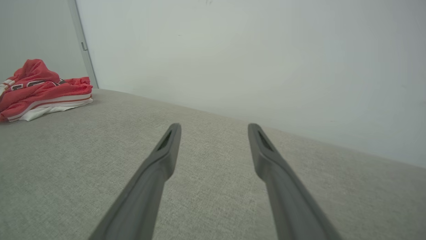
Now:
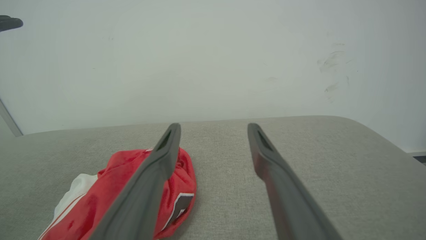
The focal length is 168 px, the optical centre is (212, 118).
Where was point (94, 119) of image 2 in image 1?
[164, 91]
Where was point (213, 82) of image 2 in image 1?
[325, 84]
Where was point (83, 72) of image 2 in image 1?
[168, 37]
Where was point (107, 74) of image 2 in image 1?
[192, 46]
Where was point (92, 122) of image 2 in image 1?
[161, 94]
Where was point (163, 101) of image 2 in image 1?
[245, 93]
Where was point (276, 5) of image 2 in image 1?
out of view
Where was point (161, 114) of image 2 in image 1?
[236, 107]
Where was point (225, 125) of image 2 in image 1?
[350, 159]
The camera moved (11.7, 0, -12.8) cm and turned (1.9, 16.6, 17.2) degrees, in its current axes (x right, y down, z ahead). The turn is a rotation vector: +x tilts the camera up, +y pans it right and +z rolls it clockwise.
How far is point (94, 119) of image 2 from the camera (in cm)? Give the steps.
In image 1: (164, 91)
Lens distortion: small
With the camera's turn undone = (164, 91) rotated by (-1.9, -16.6, -17.2) degrees = (100, 119)
Shift in x = 100 − 94 = 6 px, too small to triangulate
Depth by eye ≈ 72.3 cm
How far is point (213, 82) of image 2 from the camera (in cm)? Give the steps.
In image 1: (325, 84)
Lens distortion: small
With the camera's turn undone = (325, 84) rotated by (-1.9, -16.6, -17.2) degrees = (253, 72)
Shift in x = 253 − 213 = 40 px
Pixels from centre = 253 − 212 = 41 px
Depth = (focal length × move right − pixels from centre × move ahead) / shift = (168 × 11.7 − 41 × (-12.8)) / 40 = (1965.6 − (-524.8)) / 40 = 2490.4 / 40 = 62.3 cm
